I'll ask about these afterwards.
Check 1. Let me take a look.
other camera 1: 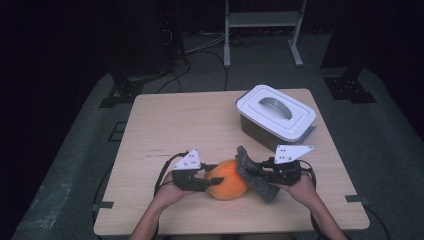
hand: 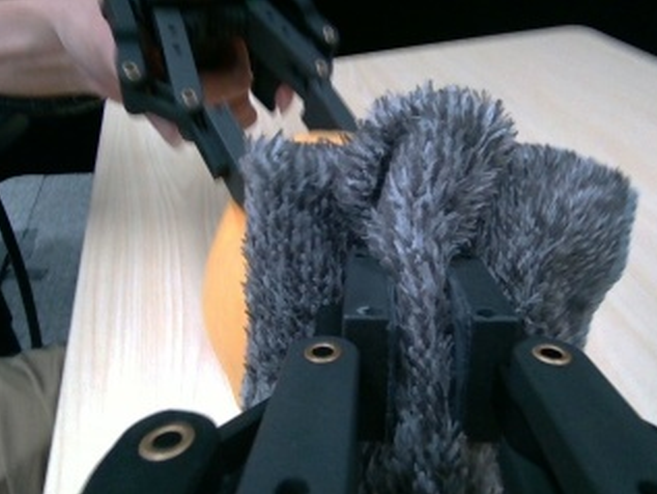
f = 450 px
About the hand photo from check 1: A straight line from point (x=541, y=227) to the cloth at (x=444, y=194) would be 0.9in long.
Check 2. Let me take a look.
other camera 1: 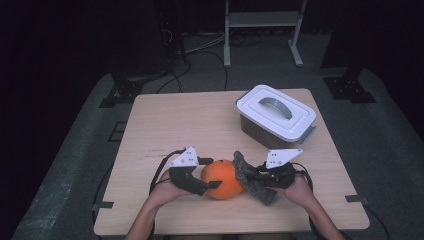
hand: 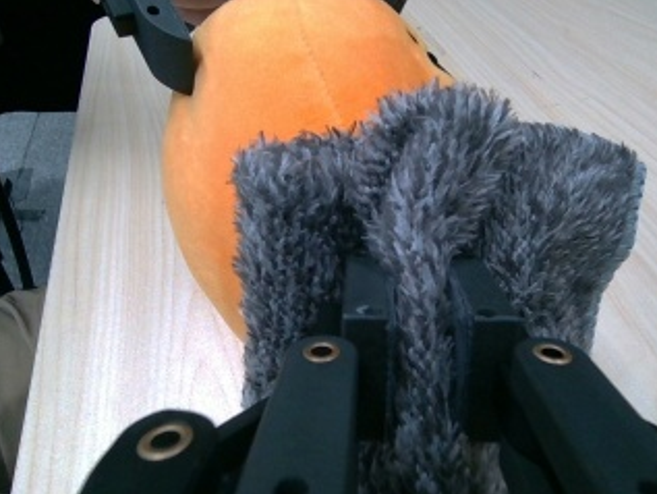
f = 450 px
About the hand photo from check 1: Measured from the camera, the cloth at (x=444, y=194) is 3.2in away.
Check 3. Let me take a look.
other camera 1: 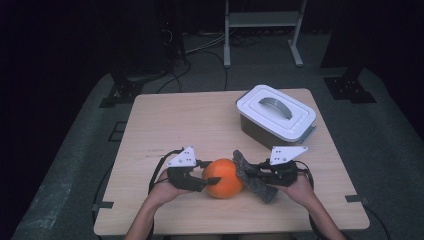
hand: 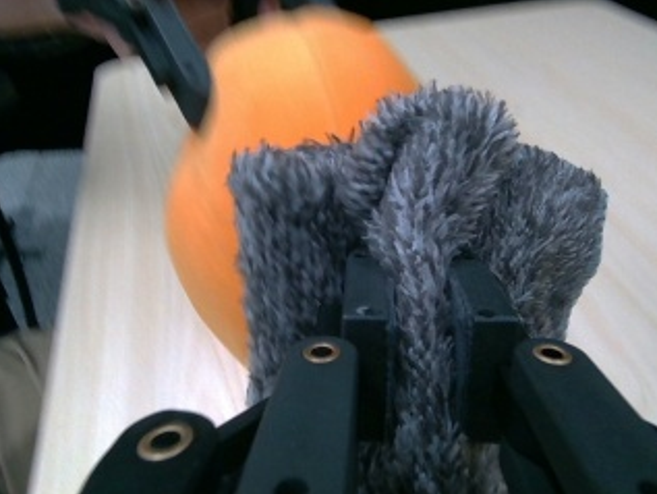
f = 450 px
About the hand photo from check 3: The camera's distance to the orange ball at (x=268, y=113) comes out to 4.8in.
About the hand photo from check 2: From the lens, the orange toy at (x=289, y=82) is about 4.5in away.
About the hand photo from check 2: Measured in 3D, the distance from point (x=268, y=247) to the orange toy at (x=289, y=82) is 1.9in.
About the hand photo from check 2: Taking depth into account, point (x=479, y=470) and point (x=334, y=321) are 1.5in apart.
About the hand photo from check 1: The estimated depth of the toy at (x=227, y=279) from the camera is 5.8in.
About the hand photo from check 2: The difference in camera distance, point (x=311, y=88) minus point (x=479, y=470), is 1.4in.
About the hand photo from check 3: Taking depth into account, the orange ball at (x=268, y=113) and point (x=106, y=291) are 7.2in apart.
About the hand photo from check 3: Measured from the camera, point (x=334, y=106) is 4.9in away.
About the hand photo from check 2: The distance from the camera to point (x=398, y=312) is 3.2in.
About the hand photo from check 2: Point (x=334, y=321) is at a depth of 3.4in.
